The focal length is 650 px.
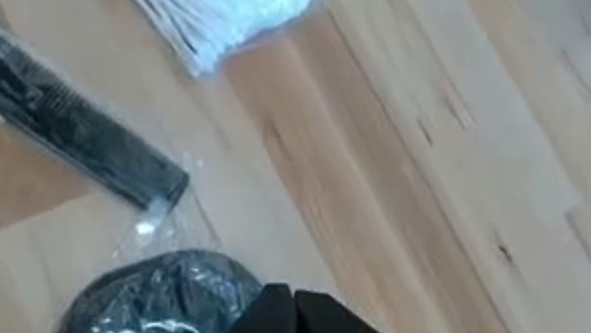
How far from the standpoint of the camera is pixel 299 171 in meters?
0.326

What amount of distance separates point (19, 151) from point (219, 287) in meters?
0.104

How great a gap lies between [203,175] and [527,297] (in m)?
0.190

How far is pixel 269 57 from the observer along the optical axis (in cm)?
34.0

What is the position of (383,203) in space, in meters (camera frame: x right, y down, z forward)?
(0.044, 0.020, 0.341)

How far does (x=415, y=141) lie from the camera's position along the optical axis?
36.3cm

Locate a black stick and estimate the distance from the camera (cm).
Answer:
(55,111), 27.9 cm

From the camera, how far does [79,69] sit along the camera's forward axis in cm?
29.2

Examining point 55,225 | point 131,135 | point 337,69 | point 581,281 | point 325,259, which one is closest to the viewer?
point 55,225

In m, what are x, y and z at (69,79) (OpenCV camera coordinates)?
(-0.103, -0.039, 0.289)

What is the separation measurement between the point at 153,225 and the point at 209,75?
8.3cm

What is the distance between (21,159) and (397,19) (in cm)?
22.7

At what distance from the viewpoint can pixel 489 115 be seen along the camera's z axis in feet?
1.288

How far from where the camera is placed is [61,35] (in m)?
0.294

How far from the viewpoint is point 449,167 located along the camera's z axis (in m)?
0.367

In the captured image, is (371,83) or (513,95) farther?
(513,95)

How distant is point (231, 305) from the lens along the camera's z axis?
28.0cm

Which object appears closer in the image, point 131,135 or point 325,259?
point 131,135
